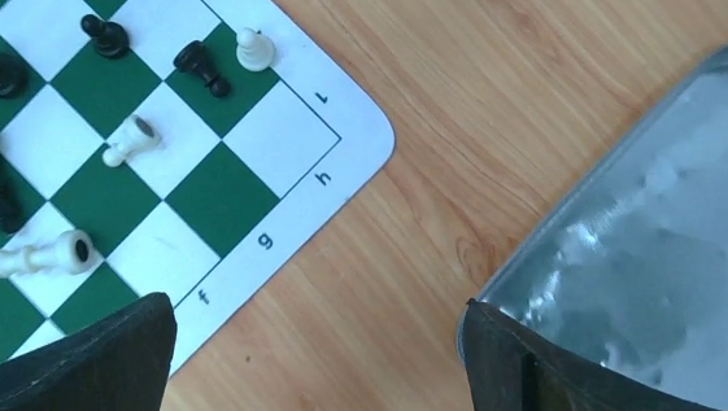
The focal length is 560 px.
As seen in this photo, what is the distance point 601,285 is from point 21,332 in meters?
0.25

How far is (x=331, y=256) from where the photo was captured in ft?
0.80

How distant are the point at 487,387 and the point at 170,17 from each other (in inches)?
8.26

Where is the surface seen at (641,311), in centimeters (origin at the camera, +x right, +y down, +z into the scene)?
(11.9, 4.6, 24.0)

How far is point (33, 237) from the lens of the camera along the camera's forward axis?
239 mm

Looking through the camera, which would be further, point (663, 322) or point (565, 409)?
point (663, 322)

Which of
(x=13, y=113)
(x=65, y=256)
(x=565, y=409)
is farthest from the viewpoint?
(x=13, y=113)

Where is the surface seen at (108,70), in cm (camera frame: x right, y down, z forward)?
(-11.3, -5.9, 24.4)

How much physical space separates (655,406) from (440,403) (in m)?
0.18

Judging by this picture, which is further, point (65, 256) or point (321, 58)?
point (321, 58)

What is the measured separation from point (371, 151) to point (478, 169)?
4.7 cm

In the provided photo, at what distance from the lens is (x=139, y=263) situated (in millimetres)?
239

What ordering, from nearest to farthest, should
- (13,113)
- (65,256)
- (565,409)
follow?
(565,409), (65,256), (13,113)

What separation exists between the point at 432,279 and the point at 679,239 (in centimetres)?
10.6

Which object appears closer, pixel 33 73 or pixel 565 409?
pixel 565 409

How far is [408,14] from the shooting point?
25.0 cm

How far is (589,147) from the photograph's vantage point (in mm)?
248

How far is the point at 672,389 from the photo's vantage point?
0.782ft

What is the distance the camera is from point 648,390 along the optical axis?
81mm

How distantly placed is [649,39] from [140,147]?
0.739 feet

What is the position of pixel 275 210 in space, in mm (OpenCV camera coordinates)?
(-39, 3, 242)

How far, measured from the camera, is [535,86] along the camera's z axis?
249mm

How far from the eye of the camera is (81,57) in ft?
0.80
